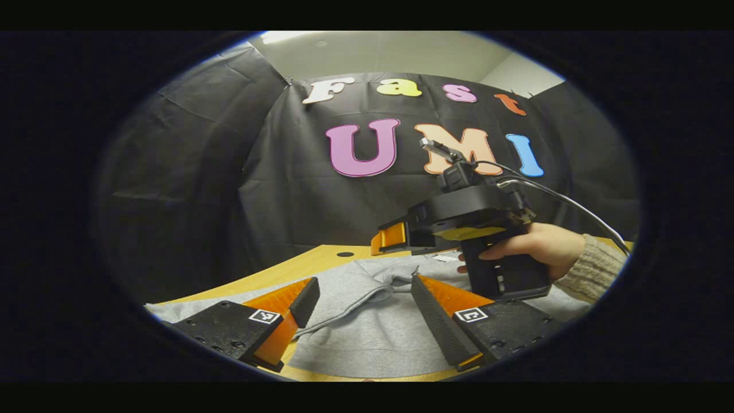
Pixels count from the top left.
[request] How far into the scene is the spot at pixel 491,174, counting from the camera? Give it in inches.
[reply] It's 25.0in away.
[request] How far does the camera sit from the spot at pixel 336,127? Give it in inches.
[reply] 28.3in from the camera.
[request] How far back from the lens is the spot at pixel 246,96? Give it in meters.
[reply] Estimated at 0.550m.
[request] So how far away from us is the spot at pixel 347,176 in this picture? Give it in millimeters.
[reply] The depth is 701mm.
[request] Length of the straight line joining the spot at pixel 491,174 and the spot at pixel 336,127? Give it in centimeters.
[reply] Approximately 70.4cm.
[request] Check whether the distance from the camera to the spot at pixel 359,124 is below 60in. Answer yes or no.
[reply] Yes.
